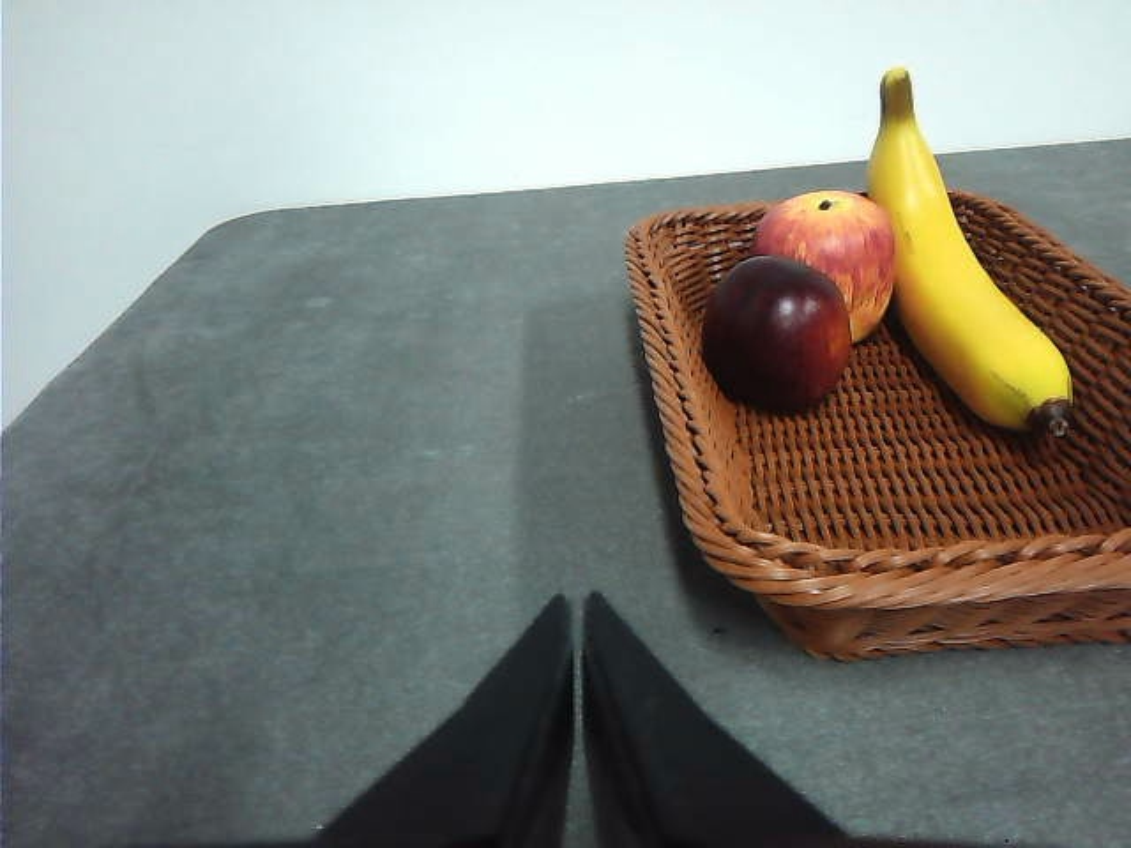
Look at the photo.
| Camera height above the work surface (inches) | 8 |
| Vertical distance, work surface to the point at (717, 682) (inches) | 0 |
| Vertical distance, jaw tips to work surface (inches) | 5 |
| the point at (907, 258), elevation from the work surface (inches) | 2 |
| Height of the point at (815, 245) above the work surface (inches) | 3 |
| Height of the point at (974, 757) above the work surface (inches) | 0 |
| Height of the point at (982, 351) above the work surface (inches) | 2 |
